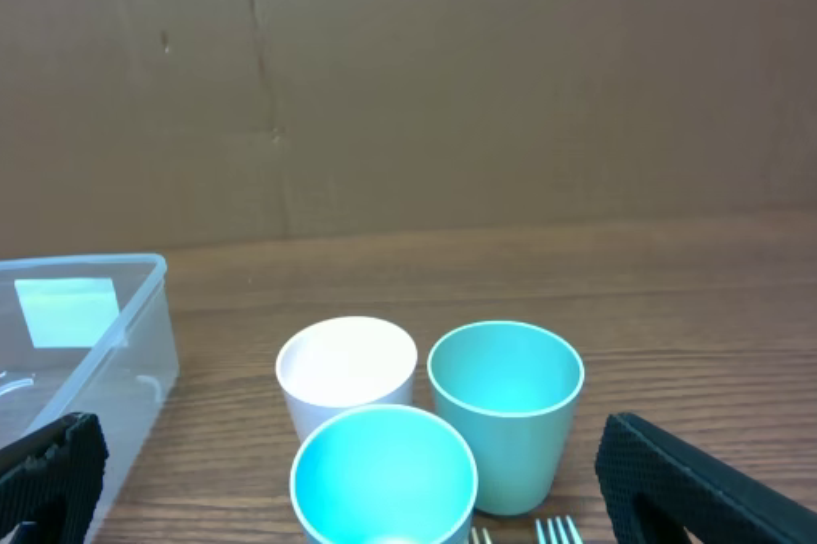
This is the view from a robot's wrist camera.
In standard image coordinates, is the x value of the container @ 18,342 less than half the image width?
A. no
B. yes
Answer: B
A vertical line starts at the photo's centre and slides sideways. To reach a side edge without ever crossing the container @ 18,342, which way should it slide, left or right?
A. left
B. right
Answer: B
